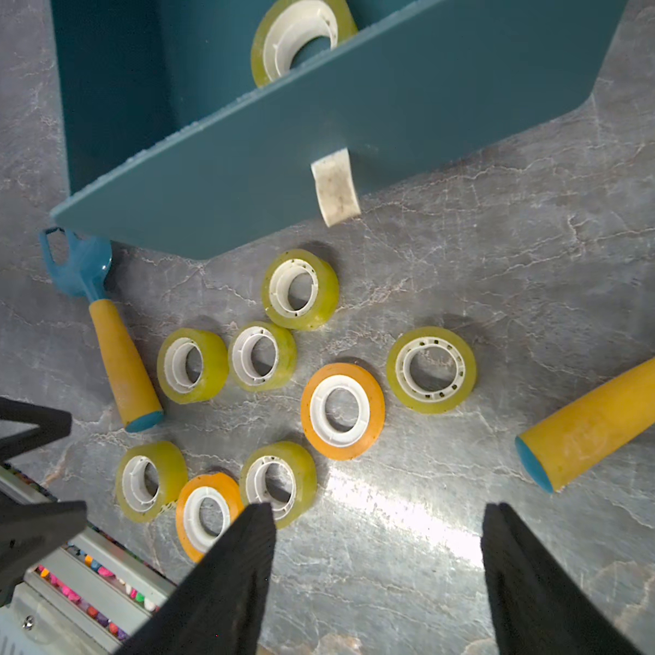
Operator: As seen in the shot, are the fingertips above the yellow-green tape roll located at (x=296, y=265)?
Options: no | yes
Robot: no
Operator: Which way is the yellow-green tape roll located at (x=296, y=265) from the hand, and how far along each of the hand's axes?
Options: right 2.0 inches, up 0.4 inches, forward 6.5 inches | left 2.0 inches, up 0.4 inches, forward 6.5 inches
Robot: left 2.0 inches, up 0.4 inches, forward 6.5 inches
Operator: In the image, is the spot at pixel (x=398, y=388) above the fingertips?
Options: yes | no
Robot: yes
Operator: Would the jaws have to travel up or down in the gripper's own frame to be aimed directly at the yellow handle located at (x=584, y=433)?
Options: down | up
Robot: down
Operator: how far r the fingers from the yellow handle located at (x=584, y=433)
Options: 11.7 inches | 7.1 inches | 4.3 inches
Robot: 4.3 inches
